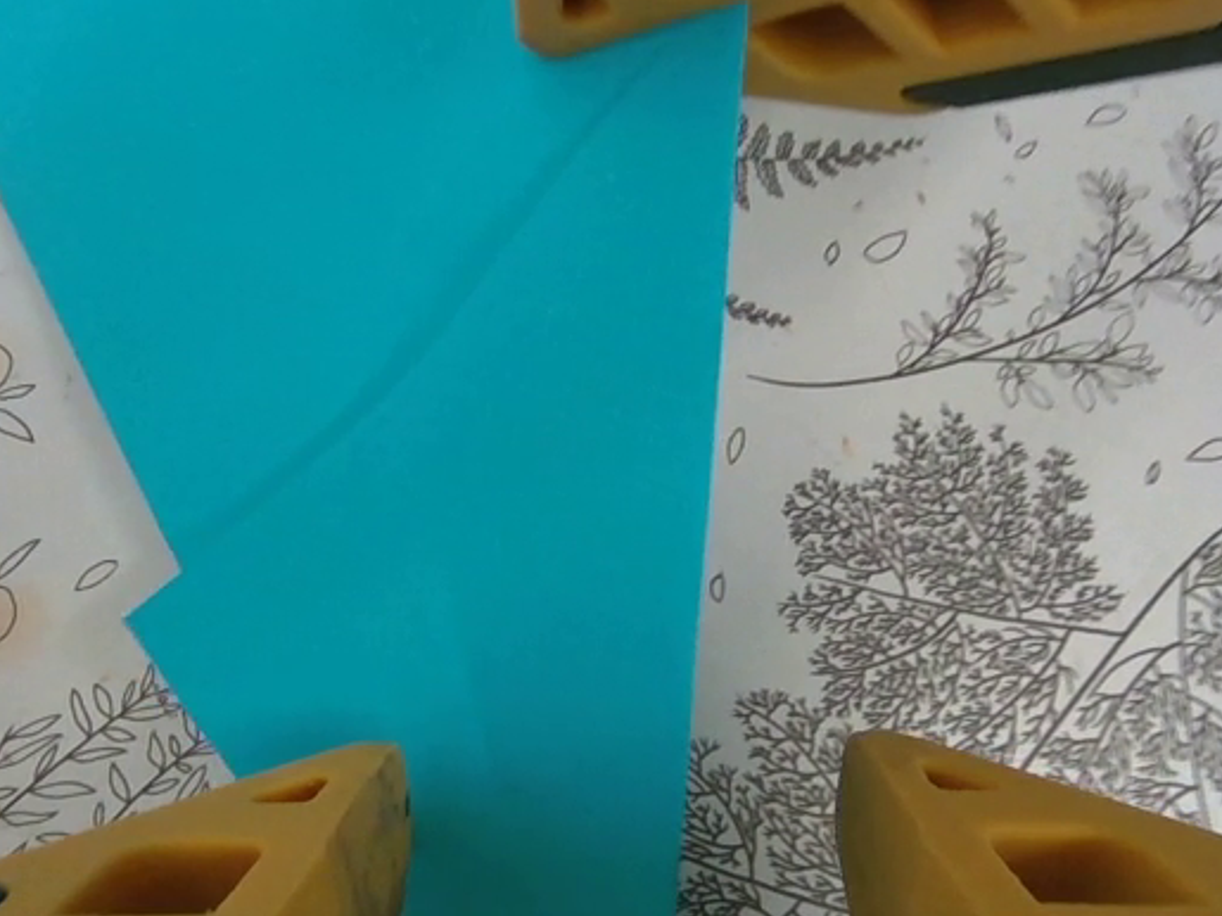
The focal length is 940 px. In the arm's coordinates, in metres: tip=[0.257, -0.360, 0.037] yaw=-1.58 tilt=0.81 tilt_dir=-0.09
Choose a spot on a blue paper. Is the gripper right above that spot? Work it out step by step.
Blue paper: at (385, 269)
Going straight down, the gripper lands at: (615, 786)
Offset right in the picture ≈ -0.029 m
Offset up in the picture ≈ 0.061 m
Picture right, in the arm's axes = (cos(yaw), sin(yaw)) = (cos(-1.58), sin(-1.58)) = (-0.009, -1.000)
Picture up, in the arm's axes = (-sin(yaw), cos(yaw)) = (1.000, -0.009)
Move = offset right × picture right + offset up × picture up = -0.029 × (-0.009, -1.000) + 0.061 × (1.000, -0.009) = (0.061, 0.028) m
Target = tip + move = (0.257, -0.360) + (0.061, 0.028) = (0.318, -0.332) m
Distance to move = √(0.061² + 0.028²) = 0.067 m
Lined up (within 0.02 m)? 0.067 ≥ 0.02, so no
